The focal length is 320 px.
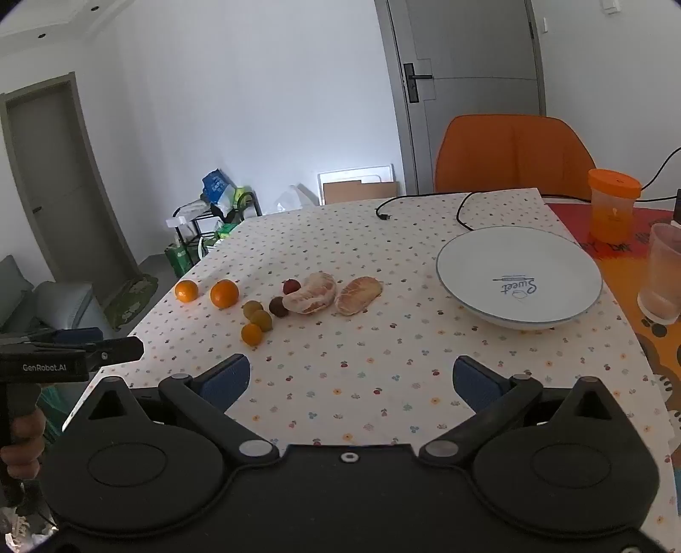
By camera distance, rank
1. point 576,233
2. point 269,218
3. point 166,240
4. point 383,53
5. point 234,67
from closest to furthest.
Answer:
1. point 576,233
2. point 269,218
3. point 383,53
4. point 234,67
5. point 166,240

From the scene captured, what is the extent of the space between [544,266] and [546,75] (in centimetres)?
160.2

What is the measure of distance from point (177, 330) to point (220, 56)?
1969mm

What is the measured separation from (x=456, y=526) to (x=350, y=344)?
11.77 inches

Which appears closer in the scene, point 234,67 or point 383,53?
point 383,53

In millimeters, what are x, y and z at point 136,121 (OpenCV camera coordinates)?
(-1670, -1261, 1837)

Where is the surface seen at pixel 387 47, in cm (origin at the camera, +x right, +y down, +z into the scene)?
(20.2, -127.6, 137.6)

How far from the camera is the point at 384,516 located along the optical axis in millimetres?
40

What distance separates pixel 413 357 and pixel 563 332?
167mm

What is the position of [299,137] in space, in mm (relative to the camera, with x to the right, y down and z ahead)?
(-312, -886, 1789)

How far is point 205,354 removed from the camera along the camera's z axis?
362 mm

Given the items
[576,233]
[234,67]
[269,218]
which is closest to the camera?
[576,233]

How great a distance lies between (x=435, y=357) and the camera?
0.30 metres

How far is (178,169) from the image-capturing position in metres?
2.04

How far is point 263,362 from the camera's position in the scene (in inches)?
13.24

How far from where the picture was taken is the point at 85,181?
72.95 inches

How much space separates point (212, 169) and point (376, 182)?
1165mm

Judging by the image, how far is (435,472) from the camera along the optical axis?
0.05 metres

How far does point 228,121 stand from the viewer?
5.873 feet

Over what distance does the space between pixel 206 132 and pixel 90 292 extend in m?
1.29

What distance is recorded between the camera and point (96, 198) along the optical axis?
6.484 feet

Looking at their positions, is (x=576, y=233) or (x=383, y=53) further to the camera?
(x=383, y=53)

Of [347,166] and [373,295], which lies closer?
[373,295]
